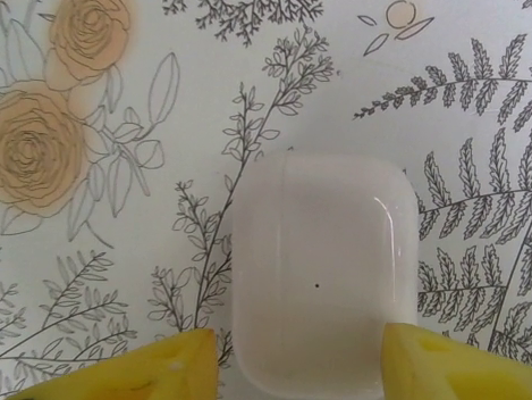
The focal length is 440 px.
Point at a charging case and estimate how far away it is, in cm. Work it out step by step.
Location: (326, 272)
Edges: (320, 399), (328, 156)
Size in pixels = √((328 − 320)² + (399 − 156)²) = 243 px
Real size ≈ 6.0 cm
Distance from the camera = focal length × real size ÷ size in pixels = 440 × 6.0 ÷ 243 = 10.9 cm
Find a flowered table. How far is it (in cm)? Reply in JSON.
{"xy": [61, 50], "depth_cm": 13.4}
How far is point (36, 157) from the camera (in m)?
0.137
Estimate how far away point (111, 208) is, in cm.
13.2
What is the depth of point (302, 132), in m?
0.119
